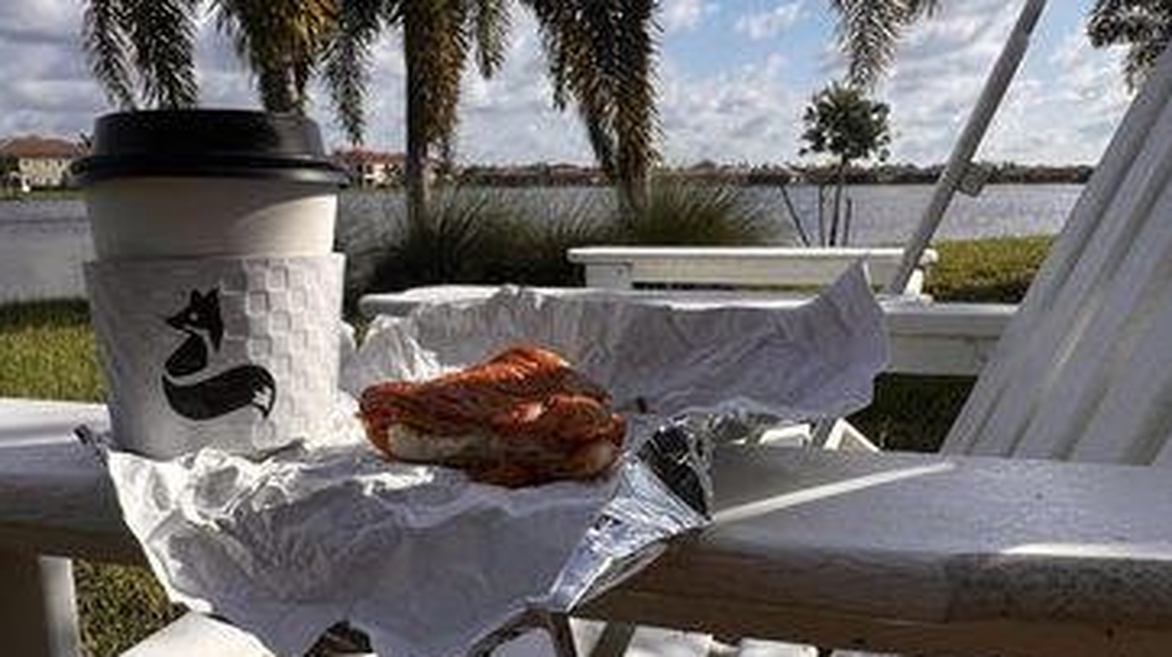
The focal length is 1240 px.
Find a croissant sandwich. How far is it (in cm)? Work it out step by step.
Position in the image: (500, 419)
Edges: (360, 415), (623, 425)
Size in the image = √((623 − 360)² + (425 − 415)²) = 263 px
Actual size ≈ 8.9 cm
Depth = focal length × actual size ÷ size in the image = 1240 × 8.9 ÷ 263 = 42.0 cm
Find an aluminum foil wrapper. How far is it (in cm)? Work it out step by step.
Position in the image: (458, 529)
Edges: (166, 587), (879, 334)
Size in the image = √((879 − 166)² + (587 − 334)²) = 757 px
Actual size ≈ 23.7 cm
Depth = focal length × actual size ÷ size in the image = 1240 × 23.7 ÷ 757 = 38.8 cm
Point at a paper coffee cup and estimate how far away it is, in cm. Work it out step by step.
Position in the image: (215, 279)
Edges: (199, 111), (231, 451)
Size in the image = √((231 − 199)² + (451 − 111)²) = 342 px
Actual size ≈ 12.2 cm
Depth = focal length × actual size ÷ size in the image = 1240 × 12.2 ÷ 342 = 44.2 cm
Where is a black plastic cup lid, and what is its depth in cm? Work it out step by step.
Position in the image: (208, 147)
Edges: (79, 160), (341, 166)
Size in the image = √((341 − 79)² + (166 − 160)²) = 262 px
Actual size ≈ 9.2 cm
Depth = focal length × actual size ÷ size in the image = 1240 × 9.2 ÷ 262 = 43.5 cm
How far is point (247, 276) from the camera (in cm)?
44.4
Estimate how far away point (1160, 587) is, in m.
0.33
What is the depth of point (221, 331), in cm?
43.9
